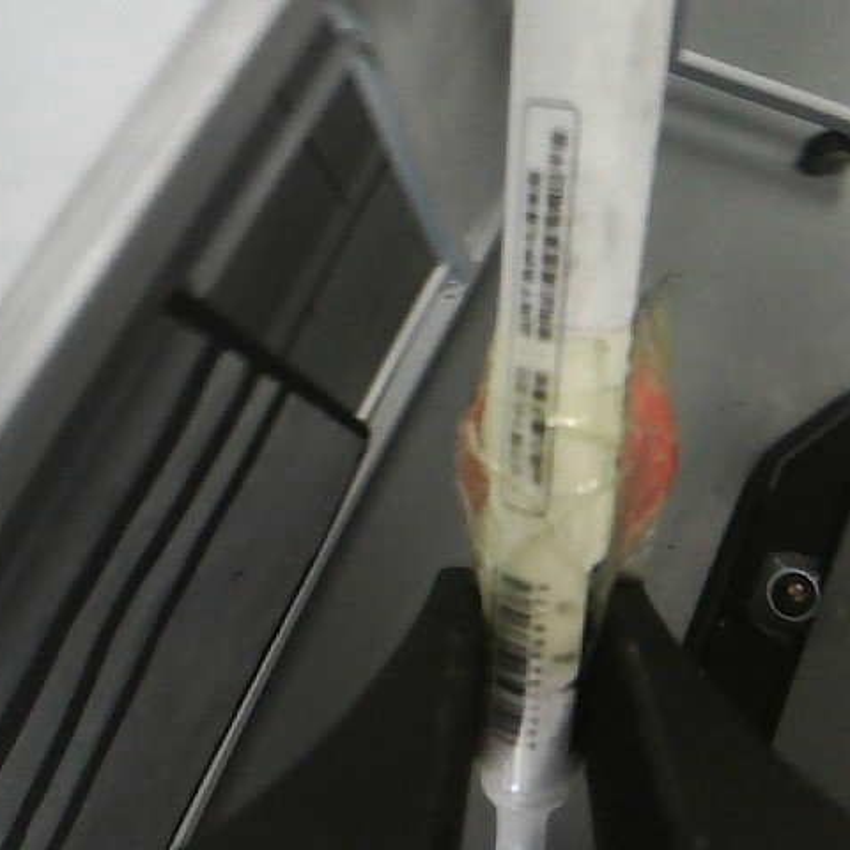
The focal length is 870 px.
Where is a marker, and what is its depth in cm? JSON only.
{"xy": [585, 213], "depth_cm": 8.3}
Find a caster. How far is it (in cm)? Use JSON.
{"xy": [829, 154], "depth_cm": 108.1}
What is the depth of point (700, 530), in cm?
101.7
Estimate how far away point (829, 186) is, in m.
1.111
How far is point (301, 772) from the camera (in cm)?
7.0
